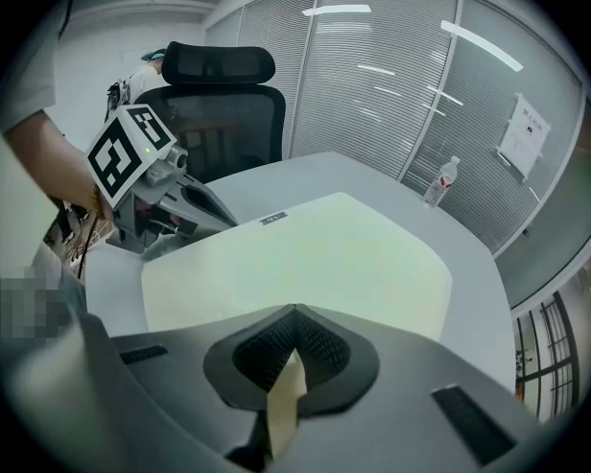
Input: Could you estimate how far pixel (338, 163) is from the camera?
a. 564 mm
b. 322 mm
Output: a
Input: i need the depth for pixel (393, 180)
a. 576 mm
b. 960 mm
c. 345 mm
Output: a
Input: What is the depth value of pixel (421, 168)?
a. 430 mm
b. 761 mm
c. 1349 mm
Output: b
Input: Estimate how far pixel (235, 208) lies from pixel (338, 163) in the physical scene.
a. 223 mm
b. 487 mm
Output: b
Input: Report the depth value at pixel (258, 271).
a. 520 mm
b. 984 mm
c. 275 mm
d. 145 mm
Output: d
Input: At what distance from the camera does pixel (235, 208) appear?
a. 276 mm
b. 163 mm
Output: a
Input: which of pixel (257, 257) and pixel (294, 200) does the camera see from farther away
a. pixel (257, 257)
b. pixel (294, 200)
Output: b
